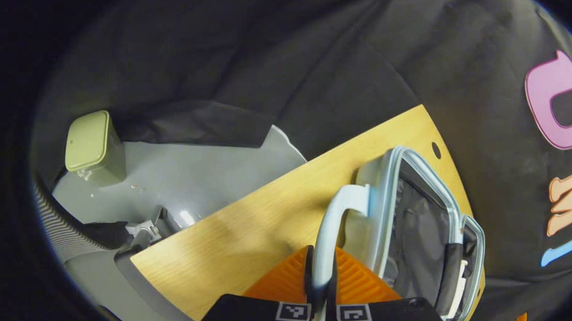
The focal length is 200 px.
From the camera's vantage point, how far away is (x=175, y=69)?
42.7cm

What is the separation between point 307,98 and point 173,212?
740mm

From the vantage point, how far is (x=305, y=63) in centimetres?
59.5

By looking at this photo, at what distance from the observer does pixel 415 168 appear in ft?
0.655

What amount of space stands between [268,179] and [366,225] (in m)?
0.772

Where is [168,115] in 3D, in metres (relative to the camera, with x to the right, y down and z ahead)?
(-0.430, -0.181, 0.609)

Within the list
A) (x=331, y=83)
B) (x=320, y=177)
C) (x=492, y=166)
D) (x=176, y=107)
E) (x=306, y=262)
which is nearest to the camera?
(x=306, y=262)

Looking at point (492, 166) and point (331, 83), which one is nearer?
point (492, 166)

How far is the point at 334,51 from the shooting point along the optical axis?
1.848 ft

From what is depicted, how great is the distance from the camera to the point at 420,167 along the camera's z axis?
20.0 cm

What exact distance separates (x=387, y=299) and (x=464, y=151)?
645 millimetres

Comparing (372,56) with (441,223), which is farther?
(372,56)

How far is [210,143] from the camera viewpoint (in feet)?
2.647

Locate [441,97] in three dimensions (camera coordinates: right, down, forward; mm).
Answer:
(458, -232, 443)

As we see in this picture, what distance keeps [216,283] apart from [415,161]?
0.250 meters

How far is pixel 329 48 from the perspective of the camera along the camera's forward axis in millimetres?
548

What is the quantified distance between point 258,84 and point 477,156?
2.531 ft

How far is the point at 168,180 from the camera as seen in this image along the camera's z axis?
68.2cm

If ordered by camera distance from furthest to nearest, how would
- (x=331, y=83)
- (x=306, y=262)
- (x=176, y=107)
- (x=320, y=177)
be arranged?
(x=331, y=83) → (x=176, y=107) → (x=320, y=177) → (x=306, y=262)

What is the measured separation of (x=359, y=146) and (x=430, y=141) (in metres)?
0.327

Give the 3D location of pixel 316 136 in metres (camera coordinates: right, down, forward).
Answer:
(0.141, -0.126, 0.913)

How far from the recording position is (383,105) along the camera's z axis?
0.615m

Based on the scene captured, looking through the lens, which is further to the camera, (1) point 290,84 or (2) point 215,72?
(1) point 290,84
